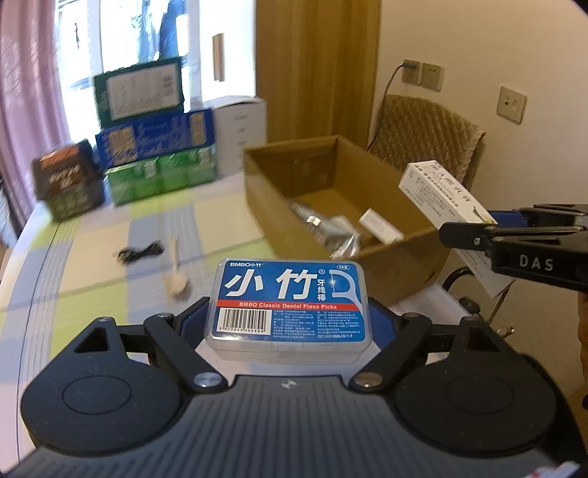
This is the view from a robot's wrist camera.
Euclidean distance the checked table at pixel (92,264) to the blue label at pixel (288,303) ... 46.5 centimeters
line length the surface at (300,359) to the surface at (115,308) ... 35.4 centimeters
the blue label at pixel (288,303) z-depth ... 13.2 centimeters
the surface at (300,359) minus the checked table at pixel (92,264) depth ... -29.1 centimeters
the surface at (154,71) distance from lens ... 44.3 centimeters
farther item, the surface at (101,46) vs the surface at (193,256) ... the surface at (101,46)
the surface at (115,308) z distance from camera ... 34.9 centimeters
